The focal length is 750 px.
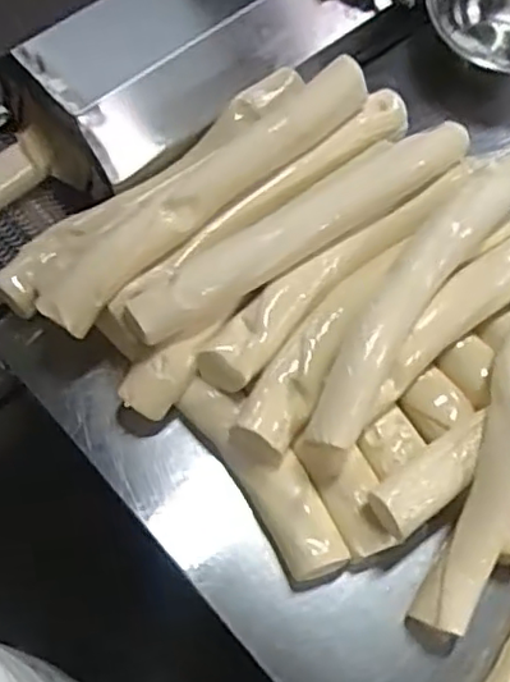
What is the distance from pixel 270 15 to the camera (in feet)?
2.599

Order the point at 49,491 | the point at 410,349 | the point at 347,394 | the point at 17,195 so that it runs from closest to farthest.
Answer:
the point at 347,394 → the point at 410,349 → the point at 17,195 → the point at 49,491

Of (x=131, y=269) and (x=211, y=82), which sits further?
(x=211, y=82)

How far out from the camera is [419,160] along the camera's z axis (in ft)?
2.360

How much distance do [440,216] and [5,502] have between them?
2.020 ft

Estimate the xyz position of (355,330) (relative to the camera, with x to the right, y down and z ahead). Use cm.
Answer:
(8.5, -0.7, 64.5)

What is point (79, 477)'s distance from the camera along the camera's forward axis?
0.938m

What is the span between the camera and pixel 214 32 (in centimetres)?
76.7

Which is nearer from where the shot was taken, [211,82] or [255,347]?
[255,347]

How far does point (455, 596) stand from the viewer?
0.593m

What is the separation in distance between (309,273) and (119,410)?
0.693 ft

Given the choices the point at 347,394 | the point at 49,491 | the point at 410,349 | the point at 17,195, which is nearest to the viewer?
the point at 347,394

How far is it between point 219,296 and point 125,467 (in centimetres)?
17.9

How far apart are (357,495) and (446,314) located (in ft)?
0.612

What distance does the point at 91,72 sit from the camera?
0.803 m

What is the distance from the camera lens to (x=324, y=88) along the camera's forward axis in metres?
0.738

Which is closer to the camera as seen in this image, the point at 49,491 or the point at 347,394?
the point at 347,394

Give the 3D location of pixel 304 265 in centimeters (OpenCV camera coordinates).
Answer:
(4.4, -6.5, 68.5)

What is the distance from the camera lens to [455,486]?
60.6cm

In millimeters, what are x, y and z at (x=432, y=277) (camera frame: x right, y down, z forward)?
(152, -52, 664)

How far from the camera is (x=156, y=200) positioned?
2.155 feet

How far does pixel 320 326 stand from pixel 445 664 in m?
0.304

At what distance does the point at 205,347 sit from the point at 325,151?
228mm
